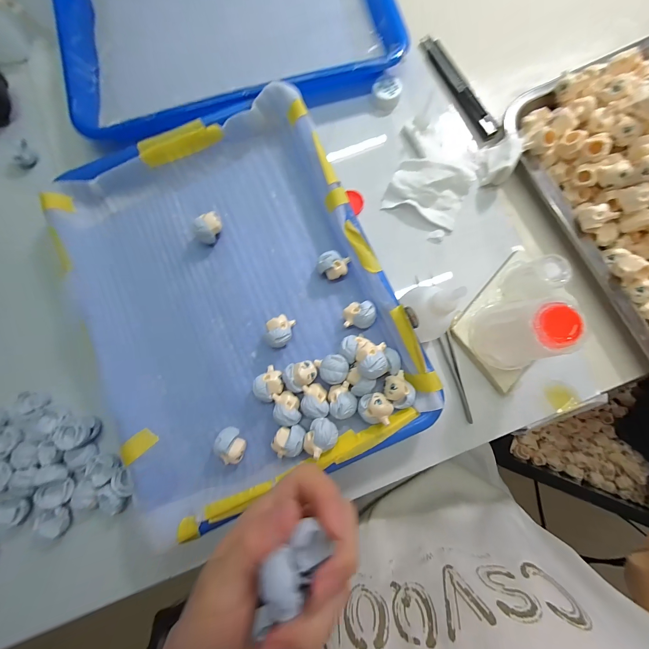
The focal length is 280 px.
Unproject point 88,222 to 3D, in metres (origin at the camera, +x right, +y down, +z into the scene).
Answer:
(-0.226, -0.098, 0.269)

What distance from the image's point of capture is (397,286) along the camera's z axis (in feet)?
0.868

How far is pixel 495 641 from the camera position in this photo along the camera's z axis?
0.166 meters

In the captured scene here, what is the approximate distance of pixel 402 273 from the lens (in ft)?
0.880

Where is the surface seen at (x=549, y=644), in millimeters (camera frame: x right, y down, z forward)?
(131, 185, 163)

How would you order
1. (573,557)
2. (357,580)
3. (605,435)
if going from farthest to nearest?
1. (605,435)
2. (573,557)
3. (357,580)

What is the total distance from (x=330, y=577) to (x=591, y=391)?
0.270m

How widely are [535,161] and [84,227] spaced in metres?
0.426

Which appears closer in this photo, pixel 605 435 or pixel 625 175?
pixel 625 175

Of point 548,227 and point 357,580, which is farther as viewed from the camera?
point 548,227

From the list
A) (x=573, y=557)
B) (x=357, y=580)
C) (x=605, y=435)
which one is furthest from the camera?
(x=605, y=435)

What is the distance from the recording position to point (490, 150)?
0.894 feet

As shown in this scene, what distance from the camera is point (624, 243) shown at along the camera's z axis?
0.249m

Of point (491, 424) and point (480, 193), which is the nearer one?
point (491, 424)

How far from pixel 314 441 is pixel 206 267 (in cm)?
18.6

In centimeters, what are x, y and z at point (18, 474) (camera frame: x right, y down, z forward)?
(-25.2, 12.4, 23.2)

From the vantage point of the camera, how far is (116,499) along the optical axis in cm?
22.8

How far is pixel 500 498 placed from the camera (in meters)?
0.318

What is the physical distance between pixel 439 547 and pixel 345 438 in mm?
122

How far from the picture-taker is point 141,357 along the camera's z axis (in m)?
0.247

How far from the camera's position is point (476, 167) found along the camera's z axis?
26.7 centimetres

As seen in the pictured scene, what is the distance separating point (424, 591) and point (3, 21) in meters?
0.699

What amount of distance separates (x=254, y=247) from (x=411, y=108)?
0.710 feet
